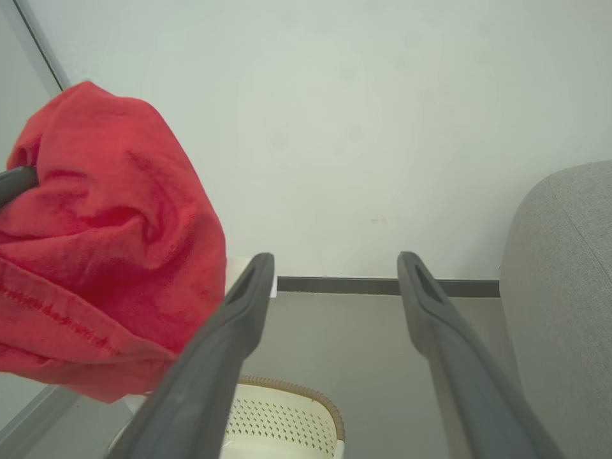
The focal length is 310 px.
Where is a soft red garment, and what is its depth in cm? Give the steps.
Location: (82, 281)
Opposite edges: (17, 374), (173, 136)
Size in the image = √((173 - 17)² + (374 - 136)²) = 285 px
Real size ≈ 14.3 cm
Depth = focal length × real size / size in the image = 310 × 14.3 / 285 = 15.6 cm
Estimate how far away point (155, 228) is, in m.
0.165
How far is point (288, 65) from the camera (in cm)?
52.6
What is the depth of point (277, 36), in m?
0.503
